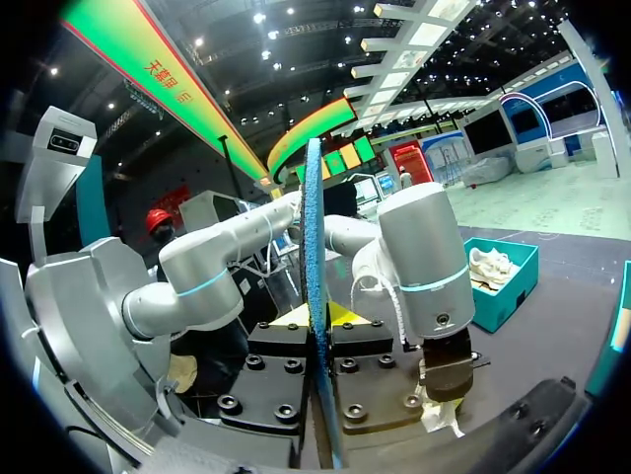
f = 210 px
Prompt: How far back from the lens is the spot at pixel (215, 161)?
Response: roughly 7.02 m

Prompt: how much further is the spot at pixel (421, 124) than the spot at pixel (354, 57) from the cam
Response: roughly 2.93 m

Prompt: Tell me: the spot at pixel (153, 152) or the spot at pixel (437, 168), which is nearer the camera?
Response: the spot at pixel (153, 152)

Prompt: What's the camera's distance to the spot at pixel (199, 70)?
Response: roughly 3.67 m

